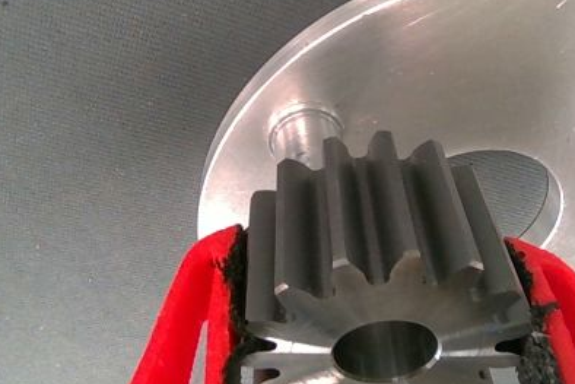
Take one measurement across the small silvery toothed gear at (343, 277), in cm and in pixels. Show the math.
Physical span ~ 3.6 cm
Edges: (248, 277), (515, 277)
Span in pixels = 515 - 248 = 267 px
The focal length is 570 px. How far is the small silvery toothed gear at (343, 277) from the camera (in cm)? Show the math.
Depth = focal length * physical span / span in pixels = 570 * 3.6 / 267 = 7.7 cm
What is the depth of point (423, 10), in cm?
11.1
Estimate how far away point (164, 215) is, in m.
0.14
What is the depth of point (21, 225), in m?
0.14
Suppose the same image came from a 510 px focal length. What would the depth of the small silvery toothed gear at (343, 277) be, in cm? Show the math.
Depth = focal length * physical span / span in pixels = 510 * 3.6 / 267 = 6.9 cm
